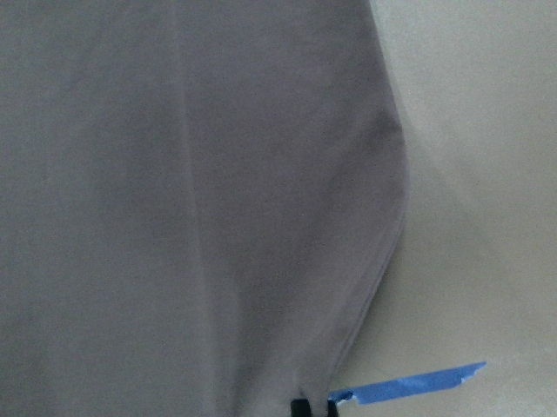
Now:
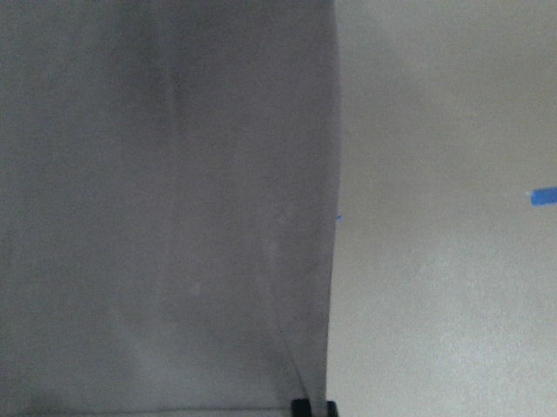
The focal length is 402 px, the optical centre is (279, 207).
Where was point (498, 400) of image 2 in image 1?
out of view
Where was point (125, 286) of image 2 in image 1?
out of view
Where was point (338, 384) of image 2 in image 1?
out of view
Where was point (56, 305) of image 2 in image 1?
out of view
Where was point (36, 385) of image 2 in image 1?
out of view
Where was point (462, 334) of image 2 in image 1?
out of view
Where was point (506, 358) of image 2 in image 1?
out of view
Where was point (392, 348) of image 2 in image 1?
out of view
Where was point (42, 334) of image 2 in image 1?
out of view
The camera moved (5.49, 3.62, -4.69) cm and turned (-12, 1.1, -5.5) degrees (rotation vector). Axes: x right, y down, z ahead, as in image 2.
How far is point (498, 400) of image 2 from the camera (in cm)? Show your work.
Match in image 1: out of view, so can't triangulate
Depth ≈ 27.3 cm
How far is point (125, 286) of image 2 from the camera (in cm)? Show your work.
Match in image 1: out of view, so can't triangulate
Depth ≈ 27.9 cm
